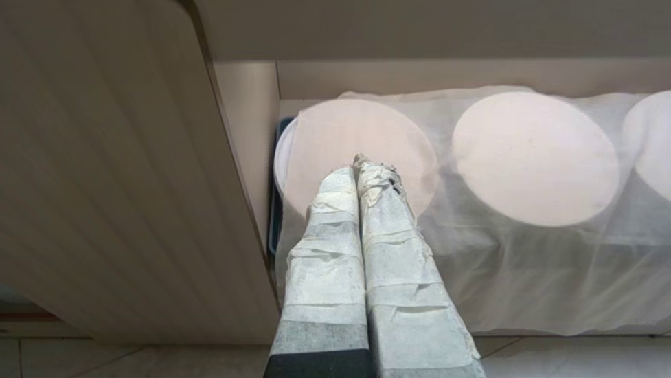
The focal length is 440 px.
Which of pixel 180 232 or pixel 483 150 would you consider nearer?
pixel 180 232

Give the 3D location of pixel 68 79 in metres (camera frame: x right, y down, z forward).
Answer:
(-0.192, -0.078, 0.308)

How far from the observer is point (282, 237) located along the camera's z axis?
0.606m

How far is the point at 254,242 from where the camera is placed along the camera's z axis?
53.5 centimetres

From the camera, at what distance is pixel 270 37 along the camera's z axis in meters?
0.300

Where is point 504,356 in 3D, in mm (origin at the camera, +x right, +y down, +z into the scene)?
(366, 365, 957)

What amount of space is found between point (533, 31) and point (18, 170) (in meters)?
0.448

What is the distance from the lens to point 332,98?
759 millimetres

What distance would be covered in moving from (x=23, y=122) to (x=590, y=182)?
680 mm

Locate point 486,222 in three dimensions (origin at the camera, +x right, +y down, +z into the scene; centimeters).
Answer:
(20.9, 4.7, 62.0)

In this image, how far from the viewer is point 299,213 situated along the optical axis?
601mm

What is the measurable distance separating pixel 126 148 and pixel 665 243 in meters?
0.694

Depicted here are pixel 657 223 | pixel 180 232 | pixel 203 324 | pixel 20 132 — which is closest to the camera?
pixel 20 132

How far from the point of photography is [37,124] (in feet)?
1.139

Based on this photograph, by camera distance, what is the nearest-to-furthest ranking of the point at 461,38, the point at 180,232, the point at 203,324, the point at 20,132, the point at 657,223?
1. the point at 461,38
2. the point at 20,132
3. the point at 180,232
4. the point at 657,223
5. the point at 203,324

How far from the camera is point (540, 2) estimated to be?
27.7cm

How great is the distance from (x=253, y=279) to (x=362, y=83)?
0.360 m

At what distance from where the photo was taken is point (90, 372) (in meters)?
0.937

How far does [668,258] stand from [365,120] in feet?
1.573

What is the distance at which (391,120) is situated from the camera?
69.9cm

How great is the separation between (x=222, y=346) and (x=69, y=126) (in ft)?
2.438

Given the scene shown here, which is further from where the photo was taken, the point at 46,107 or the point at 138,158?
the point at 138,158
